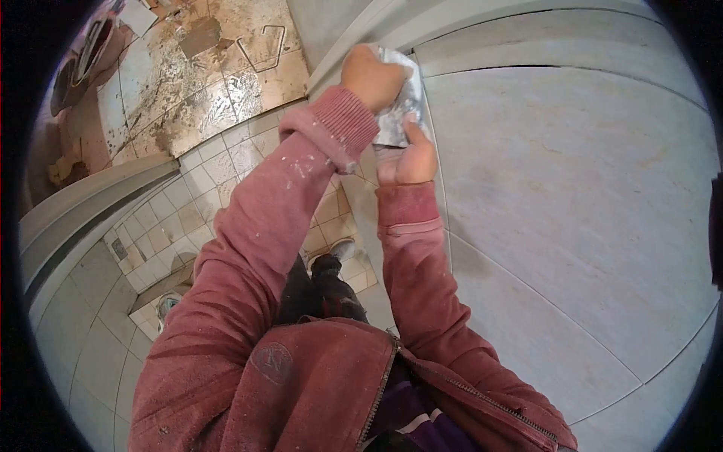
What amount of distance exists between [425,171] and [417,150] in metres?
0.026

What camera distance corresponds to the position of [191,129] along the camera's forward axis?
2.083 feet

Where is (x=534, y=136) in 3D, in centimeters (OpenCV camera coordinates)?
(14.4, -8.4, 15.7)

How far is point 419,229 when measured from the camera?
9.93 inches

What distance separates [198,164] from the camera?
752mm

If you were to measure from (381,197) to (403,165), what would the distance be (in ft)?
0.143

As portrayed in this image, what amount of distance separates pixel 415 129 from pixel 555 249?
0.204m

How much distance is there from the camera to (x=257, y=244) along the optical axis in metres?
0.192

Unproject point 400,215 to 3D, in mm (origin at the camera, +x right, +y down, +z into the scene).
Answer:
(30, -17, 251)

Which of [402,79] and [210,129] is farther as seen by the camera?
[210,129]

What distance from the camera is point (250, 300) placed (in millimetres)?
174

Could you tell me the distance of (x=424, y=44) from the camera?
0.684 feet

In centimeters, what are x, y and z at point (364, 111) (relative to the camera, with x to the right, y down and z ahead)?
(-0.8, -10.8, 18.9)

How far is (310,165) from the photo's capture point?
194mm

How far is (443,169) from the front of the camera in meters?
0.318

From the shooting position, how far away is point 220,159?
79.3 cm

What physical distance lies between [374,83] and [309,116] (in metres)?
0.069

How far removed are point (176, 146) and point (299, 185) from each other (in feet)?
2.934

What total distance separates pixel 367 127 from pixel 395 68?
0.074m
